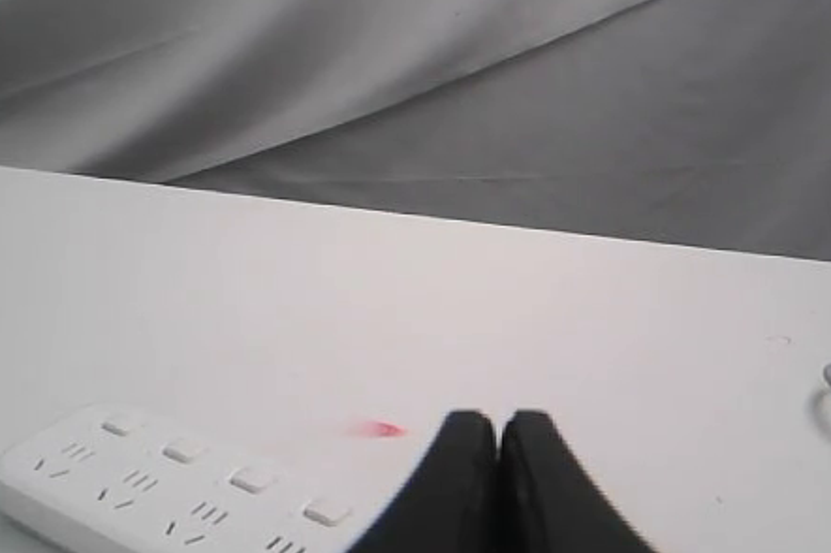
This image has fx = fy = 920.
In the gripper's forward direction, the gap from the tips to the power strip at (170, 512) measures 22.2 cm.
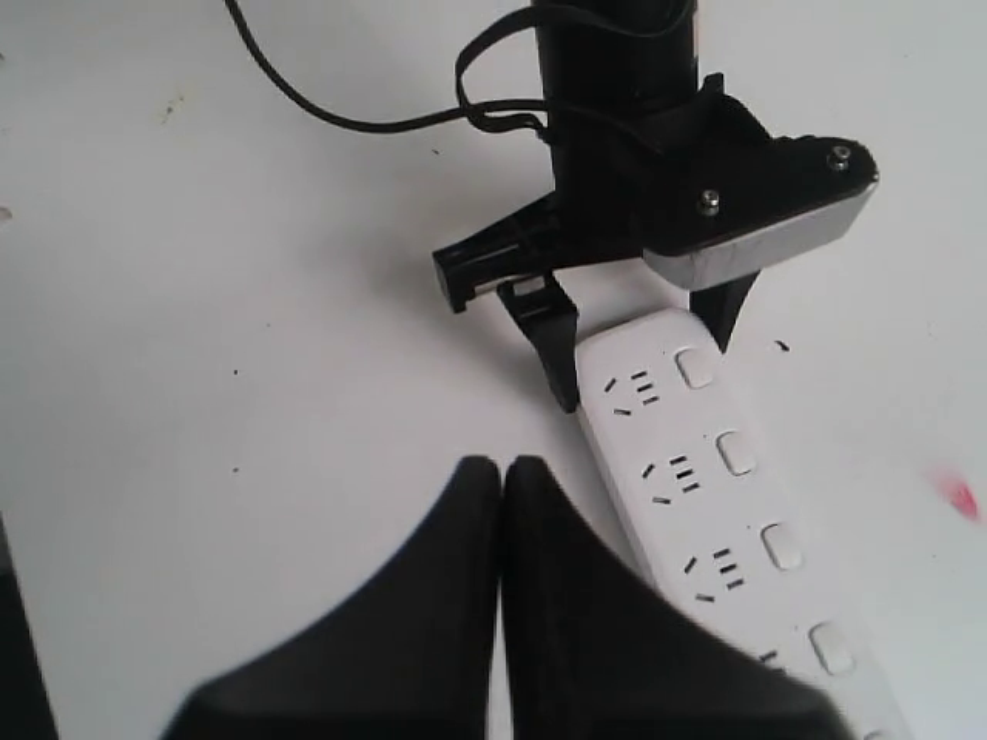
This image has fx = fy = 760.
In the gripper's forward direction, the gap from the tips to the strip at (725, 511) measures 17.5 cm.
